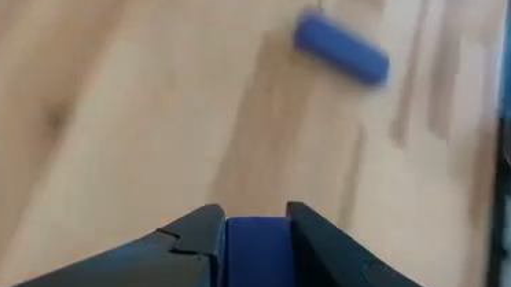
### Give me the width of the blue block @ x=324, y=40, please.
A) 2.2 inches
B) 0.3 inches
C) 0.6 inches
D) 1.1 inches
D

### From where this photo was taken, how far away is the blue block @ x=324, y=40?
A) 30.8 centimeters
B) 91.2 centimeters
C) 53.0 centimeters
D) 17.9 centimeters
A

